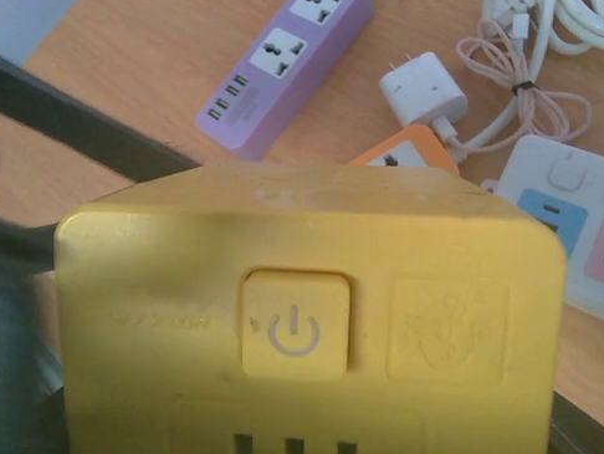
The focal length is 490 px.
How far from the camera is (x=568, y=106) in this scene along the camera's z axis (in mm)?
300

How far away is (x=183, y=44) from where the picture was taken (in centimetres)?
42.1

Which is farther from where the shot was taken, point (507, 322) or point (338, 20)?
point (338, 20)

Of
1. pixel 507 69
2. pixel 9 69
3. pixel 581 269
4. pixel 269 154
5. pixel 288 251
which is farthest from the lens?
pixel 269 154

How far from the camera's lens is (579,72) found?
11.95 inches

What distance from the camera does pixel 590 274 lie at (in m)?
0.245

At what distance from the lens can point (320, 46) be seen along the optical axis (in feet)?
1.115

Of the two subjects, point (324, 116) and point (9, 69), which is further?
point (324, 116)

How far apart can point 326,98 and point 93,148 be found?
26.8 cm

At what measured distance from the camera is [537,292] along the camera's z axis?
0.055 meters

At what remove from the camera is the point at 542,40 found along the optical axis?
0.296 meters

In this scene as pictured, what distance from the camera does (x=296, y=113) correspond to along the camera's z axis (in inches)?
14.28

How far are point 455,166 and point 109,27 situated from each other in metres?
0.361

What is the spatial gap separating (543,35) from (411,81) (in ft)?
0.280

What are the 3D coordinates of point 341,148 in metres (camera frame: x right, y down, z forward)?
(0.028, -0.056, 0.344)

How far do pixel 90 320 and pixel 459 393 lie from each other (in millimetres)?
44

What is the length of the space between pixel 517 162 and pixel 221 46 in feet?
0.853

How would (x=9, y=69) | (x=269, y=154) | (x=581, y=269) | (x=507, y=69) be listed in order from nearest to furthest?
(x=9, y=69)
(x=581, y=269)
(x=507, y=69)
(x=269, y=154)

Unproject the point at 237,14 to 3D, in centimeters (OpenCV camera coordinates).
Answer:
(-5.5, -18.3, 41.1)

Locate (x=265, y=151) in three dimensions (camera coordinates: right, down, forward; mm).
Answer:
(-27, -56, 361)

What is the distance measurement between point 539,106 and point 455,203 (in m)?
0.268

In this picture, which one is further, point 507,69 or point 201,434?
point 507,69

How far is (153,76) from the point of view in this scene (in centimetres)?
42.2
